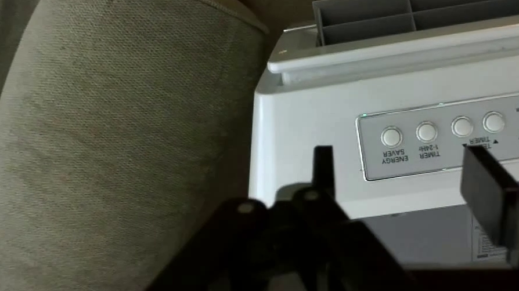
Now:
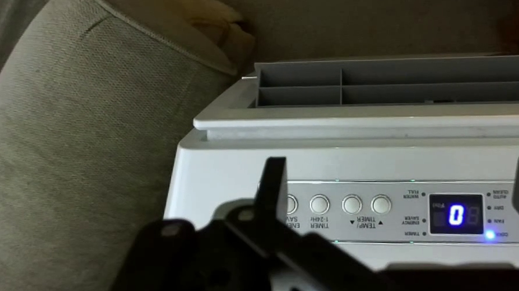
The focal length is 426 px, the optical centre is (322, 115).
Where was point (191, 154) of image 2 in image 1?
[272, 99]
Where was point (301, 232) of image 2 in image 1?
[409, 165]
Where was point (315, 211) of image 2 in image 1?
[423, 139]
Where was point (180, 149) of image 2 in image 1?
[259, 95]
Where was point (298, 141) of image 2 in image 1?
[386, 70]
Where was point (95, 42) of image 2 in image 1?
[125, 7]
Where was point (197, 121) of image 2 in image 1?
[271, 64]
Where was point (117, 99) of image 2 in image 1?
[157, 68]
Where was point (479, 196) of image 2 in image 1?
out of view
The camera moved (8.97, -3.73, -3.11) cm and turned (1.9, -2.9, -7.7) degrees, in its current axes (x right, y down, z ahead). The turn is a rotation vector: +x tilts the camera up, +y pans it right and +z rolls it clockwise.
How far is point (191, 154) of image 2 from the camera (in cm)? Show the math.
Same point in image 1: (272, 99)
Lens distortion: small
Without the rotation = (272, 99) rotated by (-1.9, 2.9, 7.7) degrees = (295, 108)
Parallax in x = 295 - 191 = 104 px
Pixels from centre = 295 - 322 = -27 px
Depth = (focal length × move right - pixels from centre × move ahead) / parallax = (426 × 8.97 - (-27) × (-3.11)) / 104 = (3821.22 - 83.97) / 104 = 3737.25 / 104 = 35.9 cm
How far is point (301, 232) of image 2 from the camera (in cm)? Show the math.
Same point in image 1: (409, 165)
Lens distortion: small
Without the rotation = (409, 165) rotated by (-1.9, 2.9, 7.7) degrees = (424, 193)
Parallax in x = 424 - 301 = 123 px
Pixels from centre = 424 - 322 = 102 px
Depth = (focal length × move right - pixels from centre × move ahead) / parallax = (426 × 8.97 - 102 × (-3.11)) / 123 = (3821.22 - (-317.22)) / 123 = 4138.44 / 123 = 33.6 cm
